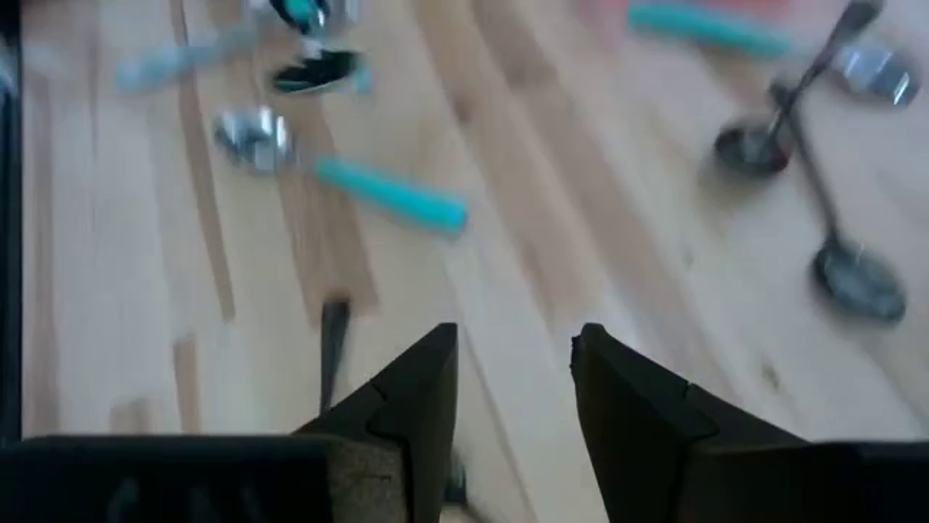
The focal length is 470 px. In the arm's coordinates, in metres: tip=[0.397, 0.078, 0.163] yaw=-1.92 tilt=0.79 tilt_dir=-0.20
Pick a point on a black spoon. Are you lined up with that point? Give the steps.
Black spoon: at (852, 275)
Going straight down, the gripper lands at: (534, 419)
Gap right in the image ≈ 0.180 m
Gap up in the image ≈ 0.074 m
Image right, in the arm's axes = (cos(yaw), sin(yaw)) = (cos(-1.92), sin(-1.92)) = (-0.342, -0.940)
Image up, in the arm's axes = (-sin(yaw), cos(yaw)) = (0.940, -0.342)
Move = gap right * image right + gap up * image up = 0.180 * (-0.342, -0.940) + 0.074 * (0.940, -0.342) = (0.008, -0.195) m
New position = tip + move = (0.397, 0.078) + (0.008, -0.195) = (0.405, -0.117) m
Length of the move = sqrt(0.008^2 + (-0.195)^2) = 0.195 m
Lined up (within 0.02 m)? 0.195 >= 0.02, so no
